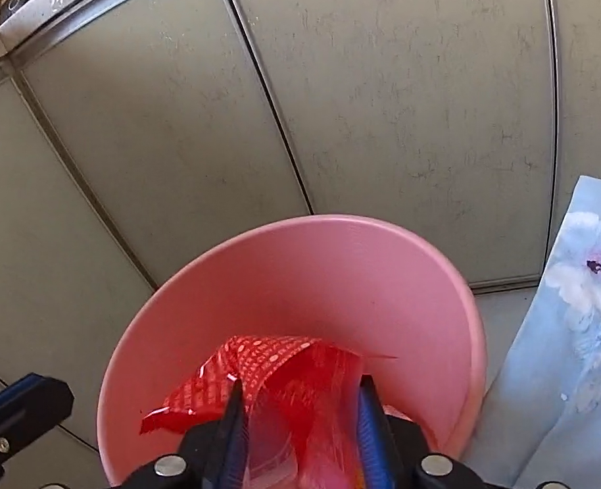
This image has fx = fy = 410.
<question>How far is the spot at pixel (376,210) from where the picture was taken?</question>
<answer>about 63 centimetres</answer>
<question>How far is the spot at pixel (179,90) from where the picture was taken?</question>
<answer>about 53 centimetres</answer>
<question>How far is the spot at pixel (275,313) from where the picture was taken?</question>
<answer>about 32 centimetres</answer>
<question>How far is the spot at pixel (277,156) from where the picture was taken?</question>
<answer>about 59 centimetres</answer>
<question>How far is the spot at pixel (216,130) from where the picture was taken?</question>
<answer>about 57 centimetres</answer>
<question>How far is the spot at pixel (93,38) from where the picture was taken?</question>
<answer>about 47 centimetres</answer>
